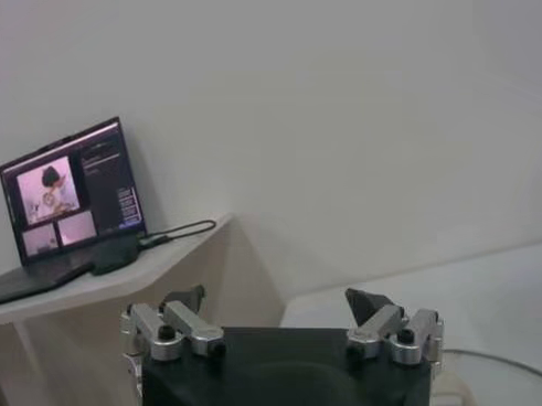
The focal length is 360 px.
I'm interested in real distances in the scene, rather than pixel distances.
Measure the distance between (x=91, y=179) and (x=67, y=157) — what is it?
77mm

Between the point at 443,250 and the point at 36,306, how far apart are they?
25.47 inches

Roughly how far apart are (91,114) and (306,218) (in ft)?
1.68

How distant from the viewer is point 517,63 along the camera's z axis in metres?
0.58

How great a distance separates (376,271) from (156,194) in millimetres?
478

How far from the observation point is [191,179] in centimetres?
74.8

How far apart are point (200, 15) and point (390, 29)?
34.5 centimetres

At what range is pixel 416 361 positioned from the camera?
0.474ft

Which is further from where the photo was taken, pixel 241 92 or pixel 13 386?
pixel 13 386

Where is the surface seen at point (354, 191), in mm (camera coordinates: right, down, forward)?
(155, -21, 677)

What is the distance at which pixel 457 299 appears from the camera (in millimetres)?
541

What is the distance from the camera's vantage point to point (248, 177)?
719 mm

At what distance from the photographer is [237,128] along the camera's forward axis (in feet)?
2.31

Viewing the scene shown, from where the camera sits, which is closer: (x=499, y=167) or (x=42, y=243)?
(x=499, y=167)

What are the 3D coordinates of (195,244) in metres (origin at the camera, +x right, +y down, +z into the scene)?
(-0.116, 0.064, 0.556)

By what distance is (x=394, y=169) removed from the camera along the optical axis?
0.65 m

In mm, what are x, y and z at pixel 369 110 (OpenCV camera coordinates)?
(173, -162, 645)

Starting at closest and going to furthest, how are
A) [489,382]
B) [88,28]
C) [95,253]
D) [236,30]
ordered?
[489,382] < [95,253] < [236,30] < [88,28]

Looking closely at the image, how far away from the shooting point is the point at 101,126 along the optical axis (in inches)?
29.48

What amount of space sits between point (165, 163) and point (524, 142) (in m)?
0.66

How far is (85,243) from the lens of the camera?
0.77m

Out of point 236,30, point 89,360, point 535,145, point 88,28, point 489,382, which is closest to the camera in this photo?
point 489,382

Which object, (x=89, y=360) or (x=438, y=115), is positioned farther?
(x=89, y=360)
